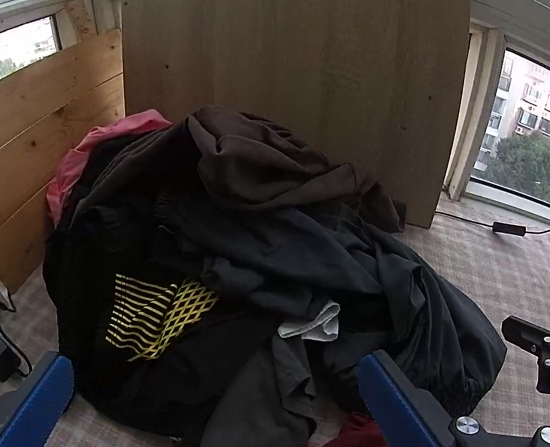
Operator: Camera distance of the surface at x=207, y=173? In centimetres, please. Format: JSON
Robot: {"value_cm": 26.9}
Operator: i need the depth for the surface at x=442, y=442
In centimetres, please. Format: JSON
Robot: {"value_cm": 6.0}
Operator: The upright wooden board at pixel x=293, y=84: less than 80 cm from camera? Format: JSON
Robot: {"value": true}
